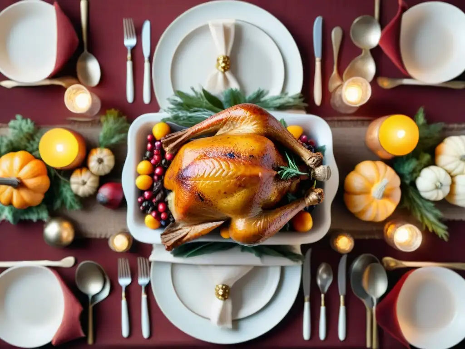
The z-distance from the camera to the silver fork at (129,63) is 112.1cm.
Between the silver knife at (306,295) and the silver spoon at (90,287), the distance is 48.1cm.
From the look of it, the white ceramic serving dish at (279,238) is 96.0cm from the camera.
Out of the silver spoon at (90,287) and the roasted turkey at (234,177), the one further from the camera is the silver spoon.
Seen from the camera, the silver knife at (306,295) lies at a depth of 111.1cm.
The estimated depth of the white dinner plate at (238,326) from the camera is 110.7cm.
The range from the camera to point (452,173) is 106.5cm.
From where the picture was taken, point (83,99) is about 107.2cm away.
